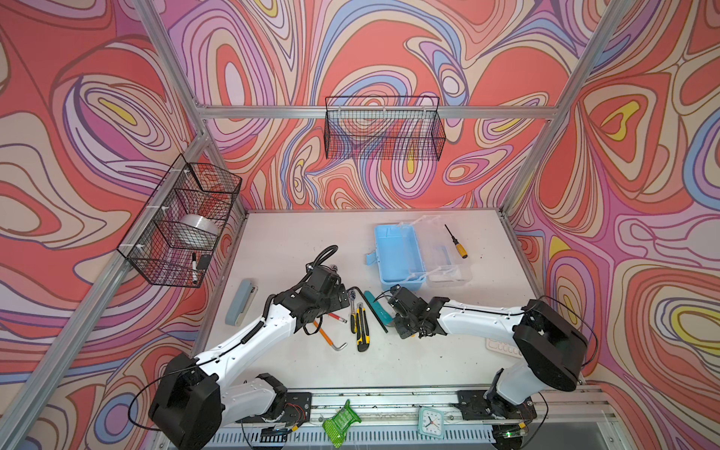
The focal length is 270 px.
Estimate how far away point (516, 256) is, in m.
1.088
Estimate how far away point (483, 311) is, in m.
0.548
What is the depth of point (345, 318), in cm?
90.8
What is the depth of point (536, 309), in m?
0.482
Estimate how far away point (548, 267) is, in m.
1.002
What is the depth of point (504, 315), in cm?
51.2
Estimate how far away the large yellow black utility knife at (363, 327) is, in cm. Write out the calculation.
Real span ≈ 15.3 cm
Endpoints: (363, 303), (363, 351)
Span in the image = 351 - 303 = 48 px
Distance from the camera = focal length · real span / span in the image = 270 · 15.3 / 48 = 86.1 cm
